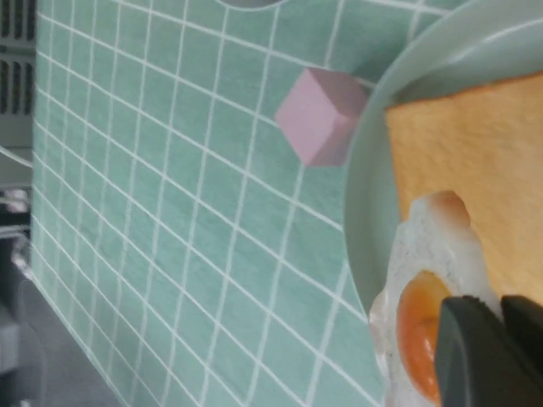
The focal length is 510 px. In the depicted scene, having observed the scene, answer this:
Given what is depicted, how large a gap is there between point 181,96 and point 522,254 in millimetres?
285

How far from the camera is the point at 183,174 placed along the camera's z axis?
411 mm

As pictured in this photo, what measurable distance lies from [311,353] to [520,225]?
6.60 inches

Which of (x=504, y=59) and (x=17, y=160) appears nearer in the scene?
(x=504, y=59)

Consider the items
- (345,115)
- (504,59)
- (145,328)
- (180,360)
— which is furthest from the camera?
(145,328)

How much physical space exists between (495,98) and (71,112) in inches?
18.53

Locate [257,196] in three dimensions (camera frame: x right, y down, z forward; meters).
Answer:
(-0.010, -0.004, 0.348)

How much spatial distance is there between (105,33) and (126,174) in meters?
0.132

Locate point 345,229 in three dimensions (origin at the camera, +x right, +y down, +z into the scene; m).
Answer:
(0.040, 0.014, 0.271)

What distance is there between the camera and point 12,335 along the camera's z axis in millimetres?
2534

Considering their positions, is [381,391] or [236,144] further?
[236,144]

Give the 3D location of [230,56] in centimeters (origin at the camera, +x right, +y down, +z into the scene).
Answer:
(-2.8, -10.1, 35.5)

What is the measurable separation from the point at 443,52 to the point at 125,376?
0.436 metres

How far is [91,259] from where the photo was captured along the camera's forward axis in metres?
0.555

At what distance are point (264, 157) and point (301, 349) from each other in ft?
0.417

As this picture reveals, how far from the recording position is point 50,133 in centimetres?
61.0

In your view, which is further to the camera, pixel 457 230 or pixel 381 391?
pixel 381 391

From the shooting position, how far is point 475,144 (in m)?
0.206

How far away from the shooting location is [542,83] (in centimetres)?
18.6

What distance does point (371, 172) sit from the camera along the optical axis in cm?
26.3

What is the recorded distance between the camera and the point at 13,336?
100.04 inches

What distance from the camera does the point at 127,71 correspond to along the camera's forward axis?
462 mm

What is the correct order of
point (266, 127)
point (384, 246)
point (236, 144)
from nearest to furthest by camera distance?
1. point (384, 246)
2. point (266, 127)
3. point (236, 144)
